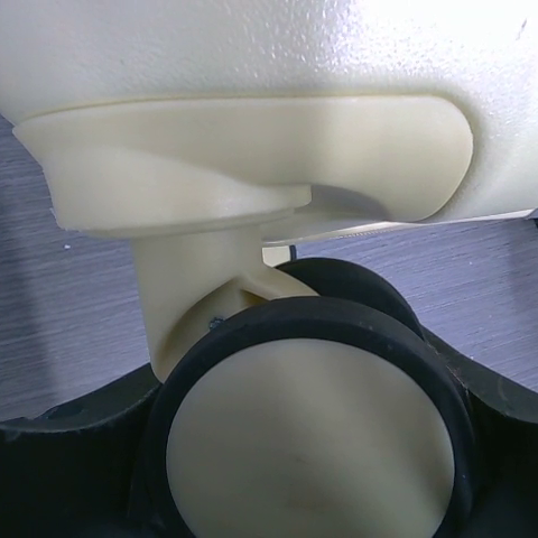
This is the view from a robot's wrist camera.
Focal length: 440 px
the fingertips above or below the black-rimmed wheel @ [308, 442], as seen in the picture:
above
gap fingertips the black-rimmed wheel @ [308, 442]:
8 centimeters
